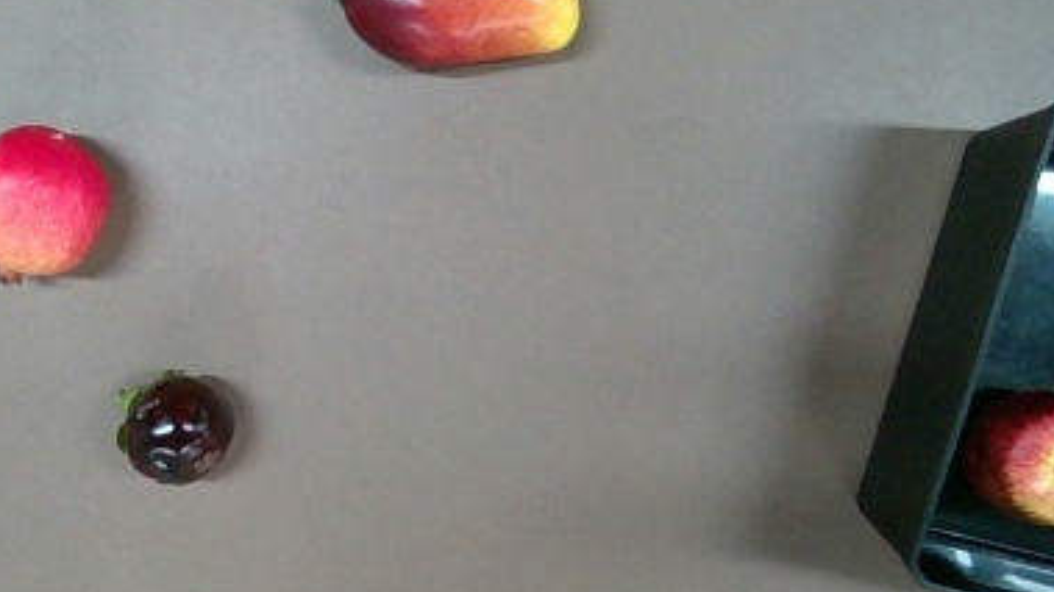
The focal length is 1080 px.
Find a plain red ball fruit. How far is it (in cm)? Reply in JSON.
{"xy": [40, 187], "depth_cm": 54.8}
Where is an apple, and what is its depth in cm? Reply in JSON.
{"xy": [1047, 457], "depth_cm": 54.1}
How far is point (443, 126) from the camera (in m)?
0.598
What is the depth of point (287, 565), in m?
0.642
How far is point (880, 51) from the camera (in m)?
0.580
